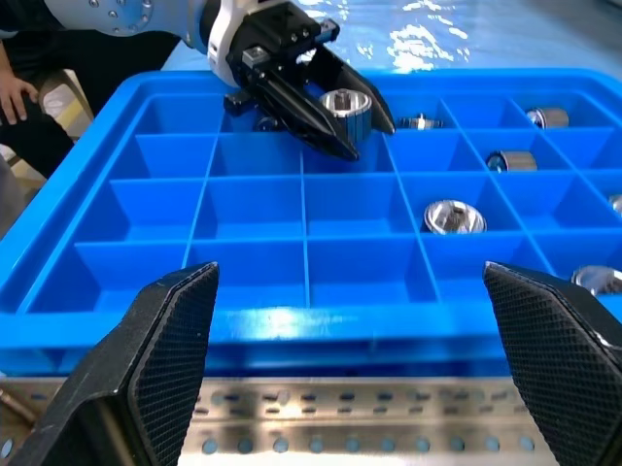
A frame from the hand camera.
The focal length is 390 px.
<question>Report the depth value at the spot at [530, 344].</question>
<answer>roughly 3.2 inches</answer>
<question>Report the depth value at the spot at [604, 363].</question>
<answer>roughly 2.4 inches</answer>
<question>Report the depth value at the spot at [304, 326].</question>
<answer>roughly 5.0 inches</answer>
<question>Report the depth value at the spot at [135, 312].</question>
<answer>roughly 2.8 inches</answer>
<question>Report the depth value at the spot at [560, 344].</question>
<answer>roughly 2.8 inches</answer>
